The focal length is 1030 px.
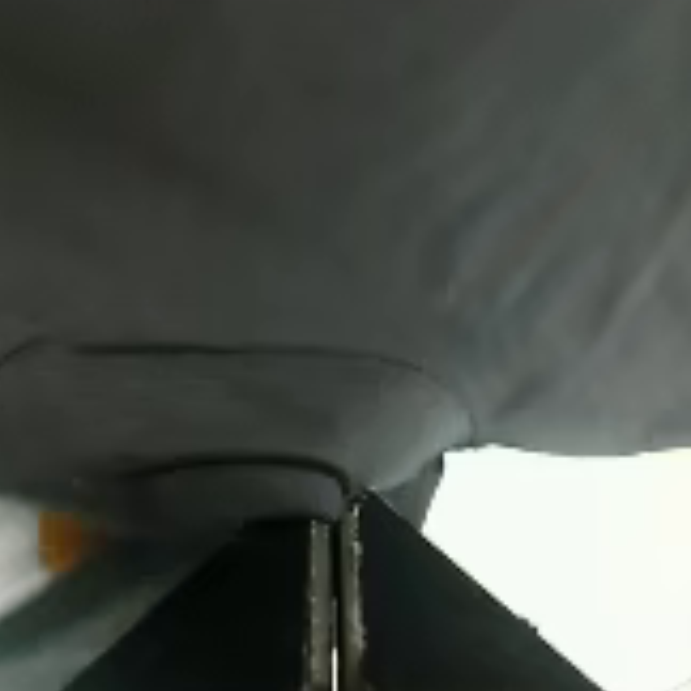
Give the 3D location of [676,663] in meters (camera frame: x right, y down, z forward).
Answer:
(0.192, 0.185, 0.591)

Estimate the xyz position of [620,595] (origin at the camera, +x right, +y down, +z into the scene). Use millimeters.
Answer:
(135, 122, 500)

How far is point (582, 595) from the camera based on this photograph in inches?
18.53

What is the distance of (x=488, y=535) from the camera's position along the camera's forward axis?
0.393 meters

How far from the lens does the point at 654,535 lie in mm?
499

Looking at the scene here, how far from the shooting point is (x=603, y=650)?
1.686 ft

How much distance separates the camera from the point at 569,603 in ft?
1.528

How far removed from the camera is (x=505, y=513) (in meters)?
0.397

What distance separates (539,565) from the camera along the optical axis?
0.432 metres

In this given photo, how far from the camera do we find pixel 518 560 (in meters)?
0.418

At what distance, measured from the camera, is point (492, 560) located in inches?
15.92
